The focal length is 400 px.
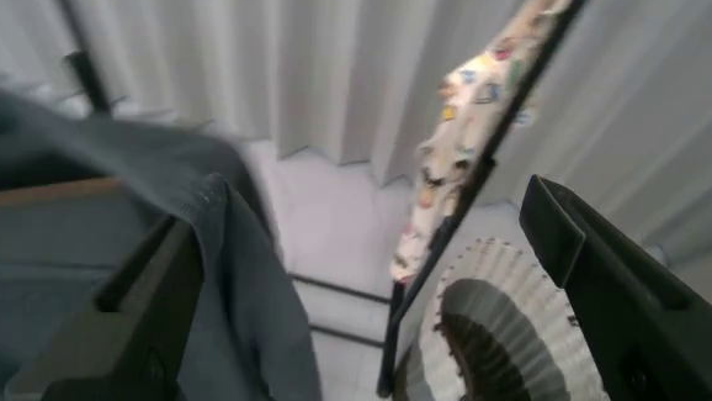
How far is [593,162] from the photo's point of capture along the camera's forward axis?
1290 millimetres

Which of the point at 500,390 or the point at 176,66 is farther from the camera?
the point at 176,66

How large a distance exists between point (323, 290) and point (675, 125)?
111.6 centimetres

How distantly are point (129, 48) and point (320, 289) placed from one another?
3.504 feet

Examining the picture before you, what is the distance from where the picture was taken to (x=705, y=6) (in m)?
0.889

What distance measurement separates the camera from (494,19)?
99.1cm

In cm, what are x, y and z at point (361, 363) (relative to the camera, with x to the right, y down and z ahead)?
(1.6, 46.0, 112.6)

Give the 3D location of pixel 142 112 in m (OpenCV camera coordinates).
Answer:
(-0.858, -0.352, 1.561)

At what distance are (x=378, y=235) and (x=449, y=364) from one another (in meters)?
0.708

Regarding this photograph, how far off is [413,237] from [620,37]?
846 mm

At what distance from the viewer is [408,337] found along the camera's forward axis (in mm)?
1168

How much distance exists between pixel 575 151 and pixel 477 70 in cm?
102.8

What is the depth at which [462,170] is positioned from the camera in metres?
0.531

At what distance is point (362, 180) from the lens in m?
1.532

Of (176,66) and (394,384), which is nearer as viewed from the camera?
(394,384)

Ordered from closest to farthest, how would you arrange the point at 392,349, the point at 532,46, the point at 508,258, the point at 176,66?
the point at 532,46
the point at 508,258
the point at 392,349
the point at 176,66

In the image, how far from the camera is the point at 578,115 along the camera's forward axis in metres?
1.187

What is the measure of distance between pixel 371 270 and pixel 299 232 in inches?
10.84

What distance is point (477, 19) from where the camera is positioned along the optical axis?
100.9 centimetres

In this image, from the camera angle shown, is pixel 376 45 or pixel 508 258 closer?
pixel 508 258

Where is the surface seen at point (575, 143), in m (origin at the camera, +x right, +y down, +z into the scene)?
(0.689, -0.178, 1.254)

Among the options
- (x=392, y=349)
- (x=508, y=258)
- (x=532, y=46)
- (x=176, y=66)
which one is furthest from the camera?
(x=176, y=66)

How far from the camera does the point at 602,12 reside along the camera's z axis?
949 mm
